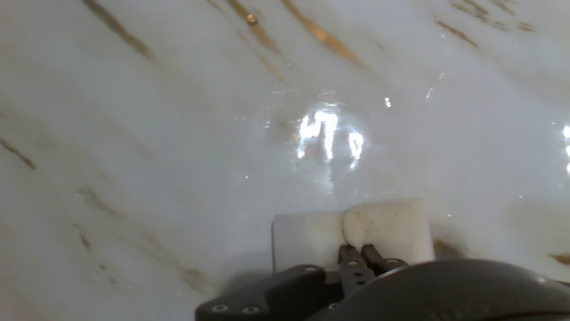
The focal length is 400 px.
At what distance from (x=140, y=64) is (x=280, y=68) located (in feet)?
0.275

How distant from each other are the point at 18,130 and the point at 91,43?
67 mm

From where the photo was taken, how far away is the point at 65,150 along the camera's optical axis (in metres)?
0.237

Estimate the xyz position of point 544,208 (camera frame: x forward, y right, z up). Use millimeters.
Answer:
(235, 148, -27)

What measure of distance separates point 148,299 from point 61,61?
0.149m

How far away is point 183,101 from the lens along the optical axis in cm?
24.1

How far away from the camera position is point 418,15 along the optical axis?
0.247 meters

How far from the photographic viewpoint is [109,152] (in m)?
0.237

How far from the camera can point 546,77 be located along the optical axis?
0.797 feet

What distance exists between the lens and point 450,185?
236mm

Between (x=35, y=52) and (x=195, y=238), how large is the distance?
0.486 ft

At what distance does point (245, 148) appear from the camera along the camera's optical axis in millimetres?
238

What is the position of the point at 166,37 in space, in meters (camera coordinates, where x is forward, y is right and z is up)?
(0.245, -0.075, 0.076)

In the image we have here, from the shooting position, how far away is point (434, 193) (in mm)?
236

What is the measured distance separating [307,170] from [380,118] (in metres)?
0.054

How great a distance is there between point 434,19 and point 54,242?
260mm

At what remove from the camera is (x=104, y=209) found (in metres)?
0.234

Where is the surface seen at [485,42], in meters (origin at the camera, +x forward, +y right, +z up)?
(0.245, 0.118, 0.072)
